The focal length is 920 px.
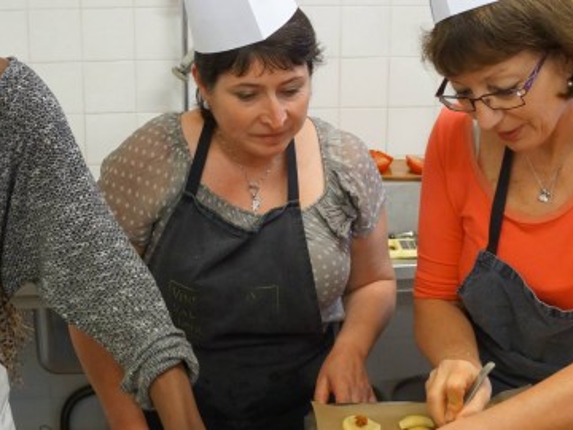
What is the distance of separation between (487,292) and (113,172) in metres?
0.64

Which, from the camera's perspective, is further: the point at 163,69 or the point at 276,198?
the point at 163,69

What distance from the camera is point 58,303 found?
1.10m

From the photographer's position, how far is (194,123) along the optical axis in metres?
1.61

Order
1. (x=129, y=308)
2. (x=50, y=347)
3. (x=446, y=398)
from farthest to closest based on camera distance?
(x=50, y=347) > (x=446, y=398) > (x=129, y=308)

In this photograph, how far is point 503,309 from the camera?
147 cm

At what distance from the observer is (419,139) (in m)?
2.74

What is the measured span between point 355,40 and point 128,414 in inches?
63.8

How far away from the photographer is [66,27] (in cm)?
246

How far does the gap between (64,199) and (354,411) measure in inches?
22.0

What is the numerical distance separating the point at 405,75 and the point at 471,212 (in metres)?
1.27

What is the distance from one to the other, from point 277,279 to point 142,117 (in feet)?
3.74

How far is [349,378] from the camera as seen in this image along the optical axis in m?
1.52

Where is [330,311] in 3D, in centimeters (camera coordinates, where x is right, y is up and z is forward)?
(8, -17, 166)

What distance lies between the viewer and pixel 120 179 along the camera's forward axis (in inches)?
61.0

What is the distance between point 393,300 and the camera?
1.70m

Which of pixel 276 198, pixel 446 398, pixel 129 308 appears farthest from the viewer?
pixel 276 198

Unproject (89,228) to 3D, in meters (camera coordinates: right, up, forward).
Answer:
(-0.23, -0.02, 1.08)

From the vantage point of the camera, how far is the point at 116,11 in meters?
2.48

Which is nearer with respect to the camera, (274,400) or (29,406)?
(274,400)

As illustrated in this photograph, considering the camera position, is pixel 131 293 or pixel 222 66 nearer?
pixel 131 293

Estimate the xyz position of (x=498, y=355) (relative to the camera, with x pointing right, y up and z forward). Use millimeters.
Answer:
(339, -226, 1498)

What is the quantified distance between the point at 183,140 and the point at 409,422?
23.9 inches
